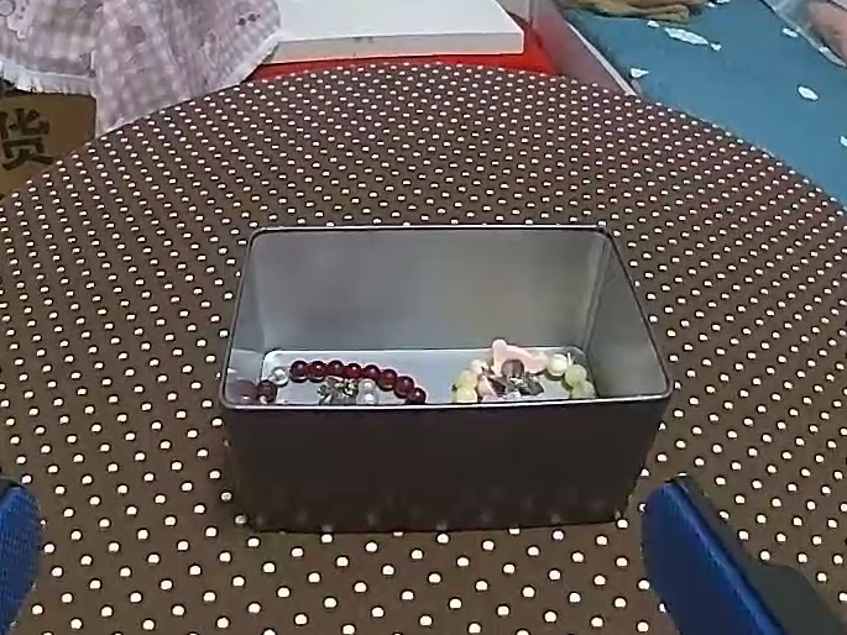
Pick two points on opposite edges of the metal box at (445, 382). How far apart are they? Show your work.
Actual size ≈ 11.9 cm
Edge pixels: (443, 224), (448, 531)
Size in pixels = √((448 - 443)² + (531 - 224)²) = 307 px
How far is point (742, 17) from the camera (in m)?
1.55
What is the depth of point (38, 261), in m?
0.41
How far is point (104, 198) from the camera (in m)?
0.46
